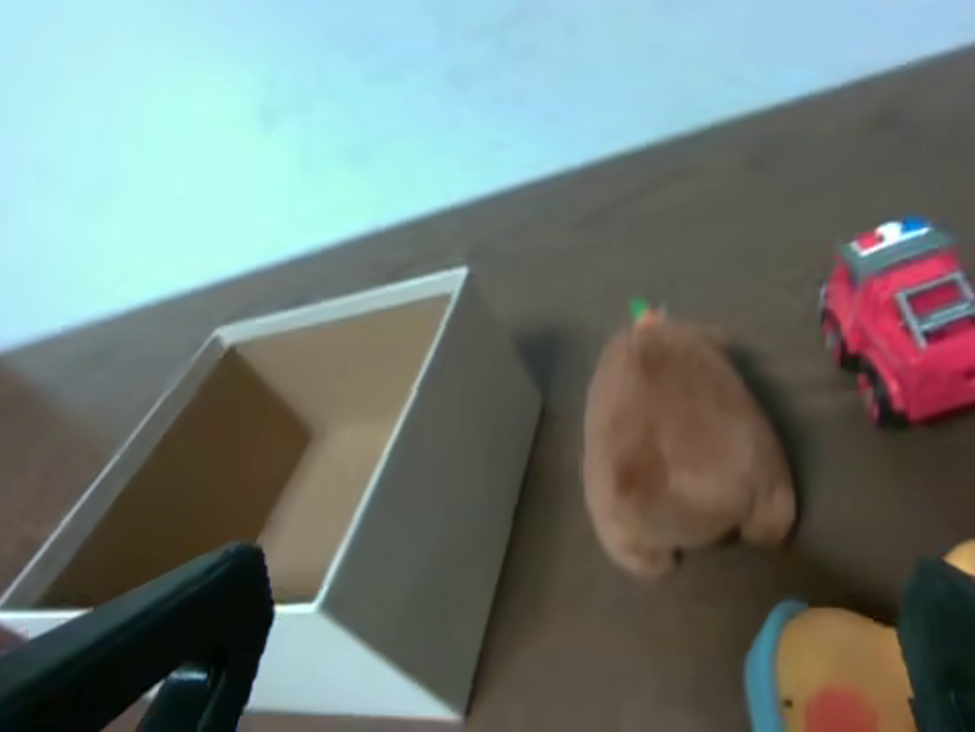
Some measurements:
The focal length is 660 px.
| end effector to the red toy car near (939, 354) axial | 16 centimetres |
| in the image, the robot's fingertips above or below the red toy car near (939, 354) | below |
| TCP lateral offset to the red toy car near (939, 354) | 14 centimetres to the right |
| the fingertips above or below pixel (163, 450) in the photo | below |
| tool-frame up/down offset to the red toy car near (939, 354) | 3 centimetres down |
